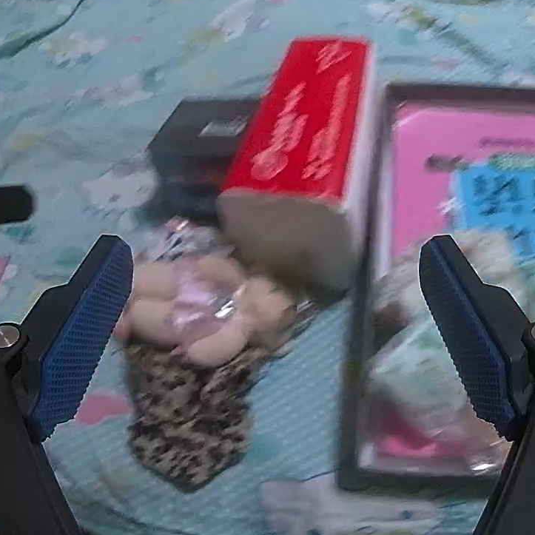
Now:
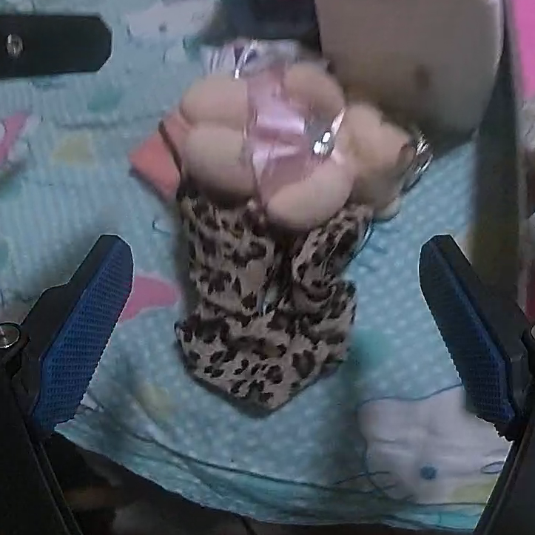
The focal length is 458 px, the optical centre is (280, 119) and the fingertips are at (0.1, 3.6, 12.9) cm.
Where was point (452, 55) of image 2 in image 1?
[323, 244]
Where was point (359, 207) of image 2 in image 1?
[255, 350]
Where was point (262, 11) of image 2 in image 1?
[192, 191]
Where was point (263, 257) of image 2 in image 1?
[185, 385]
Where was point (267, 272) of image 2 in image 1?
[190, 394]
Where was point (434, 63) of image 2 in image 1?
[312, 248]
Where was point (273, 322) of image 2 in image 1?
[194, 427]
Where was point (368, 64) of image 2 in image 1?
[264, 247]
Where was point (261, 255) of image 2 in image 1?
[182, 383]
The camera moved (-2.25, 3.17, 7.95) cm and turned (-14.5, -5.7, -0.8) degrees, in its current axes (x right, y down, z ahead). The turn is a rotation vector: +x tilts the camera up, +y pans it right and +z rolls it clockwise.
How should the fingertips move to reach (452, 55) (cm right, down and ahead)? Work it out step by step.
Same point in image 1: (323, 244)
Lens distortion: too large to triangulate
Depth by eye: about 17.7 cm
Right of the camera: about 7.0 cm
Down from the camera: about -2.6 cm
Offset = (right, down, depth) - fingertips = (7.0, -2.6, 17.7) - (0.1, 3.6, 12.9) = (6.9, -6.2, 4.8) cm
Between the fingers? no
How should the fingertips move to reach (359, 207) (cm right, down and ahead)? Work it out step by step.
Same point in image 1: (255, 350)
Lens distortion: too large to triangulate
Depth by eye: about 17.7 cm
Right of the camera = (x - centre x) * depth / focal length = (359 - 280) * 17.7 / 458 = 3.1 cm
Down from the camera = (y - centre y) * depth / focal length = (207 - 119) * 17.7 / 458 = 3.4 cm
Offset = (right, down, depth) - fingertips = (3.1, 3.4, 17.7) - (0.1, 3.6, 12.9) = (3.0, -0.2, 4.8) cm
Between the fingers? no
